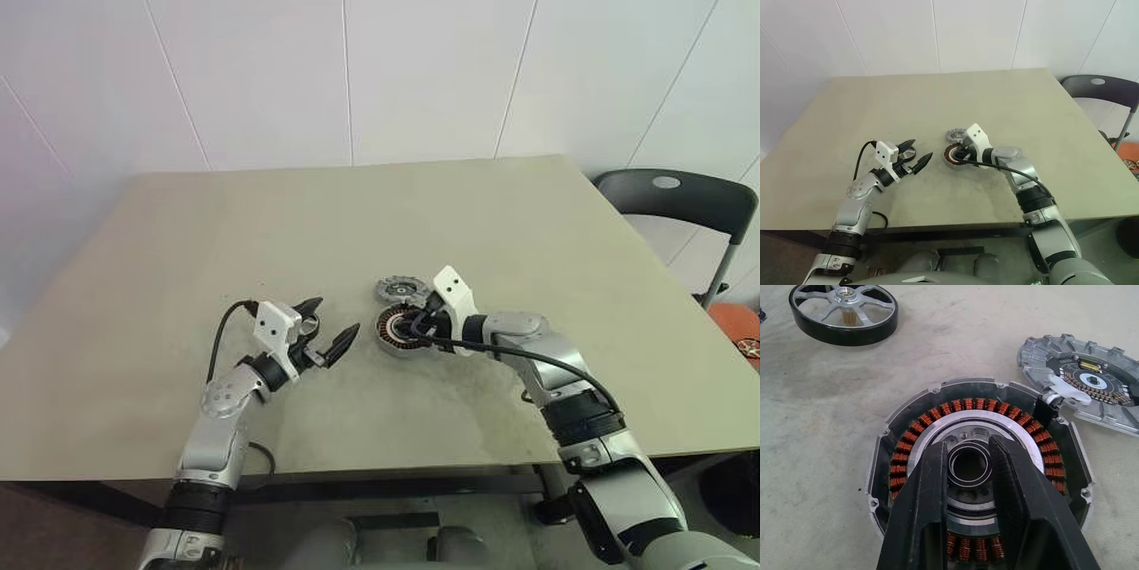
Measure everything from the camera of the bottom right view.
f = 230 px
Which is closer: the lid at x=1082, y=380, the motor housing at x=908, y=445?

the motor housing

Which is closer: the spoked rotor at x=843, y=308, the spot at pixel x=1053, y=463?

the spot at pixel x=1053, y=463

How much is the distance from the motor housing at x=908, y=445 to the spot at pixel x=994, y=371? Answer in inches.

3.4 in

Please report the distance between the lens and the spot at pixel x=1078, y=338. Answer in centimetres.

17.5 cm

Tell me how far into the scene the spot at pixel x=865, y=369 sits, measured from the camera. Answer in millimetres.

173 mm

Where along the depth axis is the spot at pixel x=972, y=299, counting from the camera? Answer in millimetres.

217 mm

